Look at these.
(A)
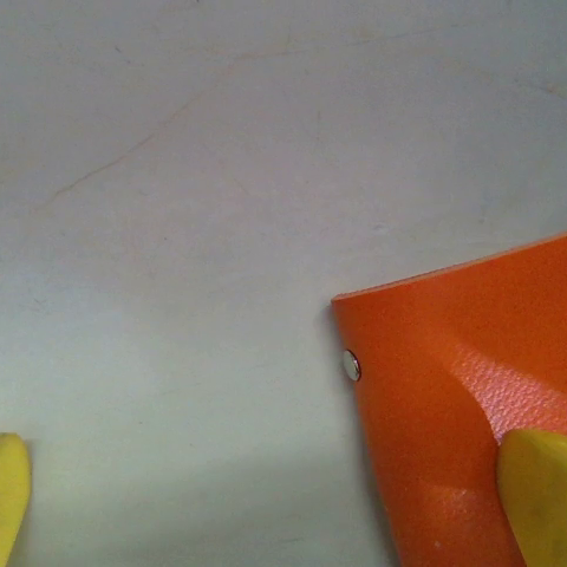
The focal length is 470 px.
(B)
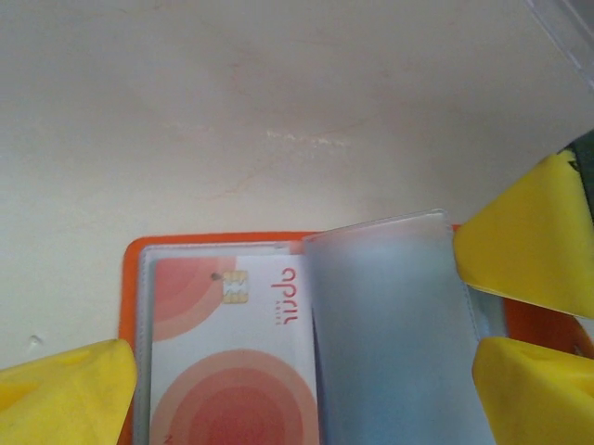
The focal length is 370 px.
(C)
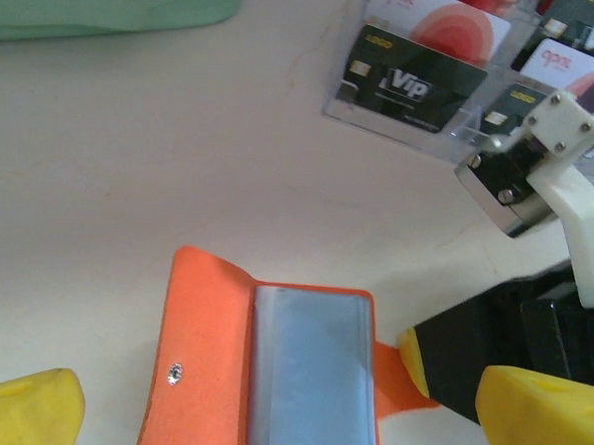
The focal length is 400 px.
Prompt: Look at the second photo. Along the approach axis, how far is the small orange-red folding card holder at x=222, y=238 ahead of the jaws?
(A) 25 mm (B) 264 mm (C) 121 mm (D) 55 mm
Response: (D) 55 mm

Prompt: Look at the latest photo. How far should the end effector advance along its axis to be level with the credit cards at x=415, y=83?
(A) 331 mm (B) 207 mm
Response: (B) 207 mm

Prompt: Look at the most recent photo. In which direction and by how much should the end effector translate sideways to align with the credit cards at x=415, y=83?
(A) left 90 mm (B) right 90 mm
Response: (B) right 90 mm

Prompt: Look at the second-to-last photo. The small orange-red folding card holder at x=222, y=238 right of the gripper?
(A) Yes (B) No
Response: (B) No

